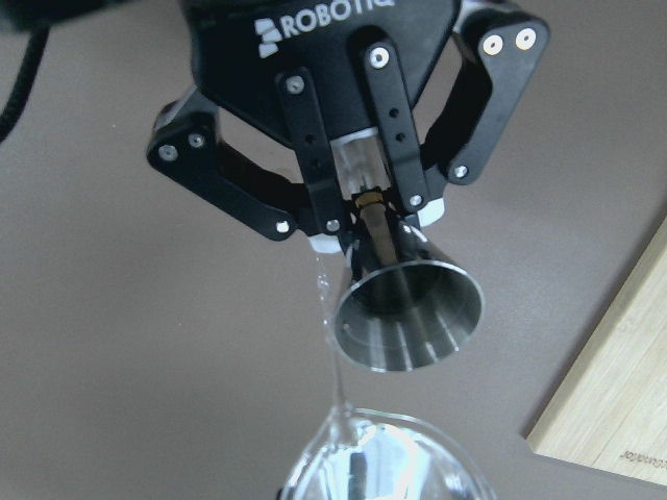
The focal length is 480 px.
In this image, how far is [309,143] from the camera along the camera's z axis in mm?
157

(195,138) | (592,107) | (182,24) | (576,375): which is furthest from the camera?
(576,375)

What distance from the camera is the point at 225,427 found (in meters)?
0.414

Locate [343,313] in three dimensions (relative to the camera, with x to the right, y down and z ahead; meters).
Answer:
(0.003, 0.021, 0.153)

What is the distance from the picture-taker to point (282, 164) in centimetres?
33.6

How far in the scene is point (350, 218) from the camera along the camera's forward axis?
190 mm

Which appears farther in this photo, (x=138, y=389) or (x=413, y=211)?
(x=138, y=389)

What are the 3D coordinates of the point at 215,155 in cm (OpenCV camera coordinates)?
(-3.9, -3.0, 15.8)

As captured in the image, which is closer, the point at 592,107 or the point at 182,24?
the point at 182,24

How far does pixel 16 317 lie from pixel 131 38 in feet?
0.729

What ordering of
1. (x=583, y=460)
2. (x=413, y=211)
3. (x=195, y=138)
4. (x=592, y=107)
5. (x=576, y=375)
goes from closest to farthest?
1. (x=195, y=138)
2. (x=413, y=211)
3. (x=592, y=107)
4. (x=576, y=375)
5. (x=583, y=460)

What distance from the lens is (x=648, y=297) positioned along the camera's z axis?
15.19 inches

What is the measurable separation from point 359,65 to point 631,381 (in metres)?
0.407

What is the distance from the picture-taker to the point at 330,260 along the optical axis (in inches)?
14.43

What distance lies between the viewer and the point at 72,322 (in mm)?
364

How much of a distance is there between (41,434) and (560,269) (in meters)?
0.448

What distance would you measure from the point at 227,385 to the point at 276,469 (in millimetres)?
101

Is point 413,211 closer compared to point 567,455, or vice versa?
point 413,211

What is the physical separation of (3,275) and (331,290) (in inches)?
9.39

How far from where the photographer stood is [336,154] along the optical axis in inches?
7.48

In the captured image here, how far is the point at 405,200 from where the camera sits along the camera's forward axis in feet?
0.580

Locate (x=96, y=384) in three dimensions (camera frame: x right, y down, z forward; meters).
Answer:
(-0.191, 0.110, 0.387)

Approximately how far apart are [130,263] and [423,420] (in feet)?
0.924
